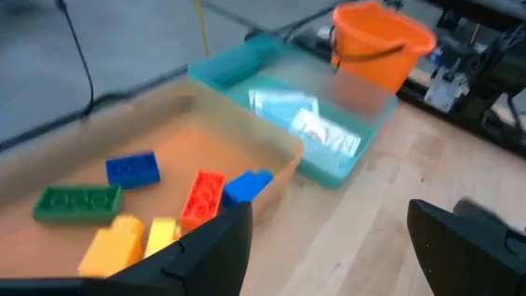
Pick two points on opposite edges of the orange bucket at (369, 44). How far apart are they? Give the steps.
True size ≈ 13.3 cm
Edge pixels: (334, 23), (415, 63)
Size in the image = √((415 − 334)² + (63 − 23)²) = 90 px
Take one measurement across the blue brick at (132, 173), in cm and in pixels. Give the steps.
True size ≈ 3.5 cm
Edge pixels: (129, 155), (135, 187)
Size in the image = √((135 − 129)² + (187 − 155)²) = 33 px
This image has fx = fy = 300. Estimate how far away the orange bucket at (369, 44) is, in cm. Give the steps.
Depth = focal length × true size ÷ size in the image = 300 × 13.3 ÷ 90 = 44.3 cm
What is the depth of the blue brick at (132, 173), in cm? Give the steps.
Depth = focal length × true size ÷ size in the image = 300 × 3.5 ÷ 33 = 31.8 cm
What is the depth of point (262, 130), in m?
0.357
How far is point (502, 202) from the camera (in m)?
0.429
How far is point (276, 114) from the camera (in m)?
0.403
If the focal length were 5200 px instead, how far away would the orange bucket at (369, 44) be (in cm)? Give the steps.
Depth = focal length × true size ÷ size in the image = 5200 × 13.3 ÷ 90 = 768.4 cm
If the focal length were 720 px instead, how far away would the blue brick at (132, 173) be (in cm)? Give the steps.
Depth = focal length × true size ÷ size in the image = 720 × 3.5 ÷ 33 = 76.4 cm
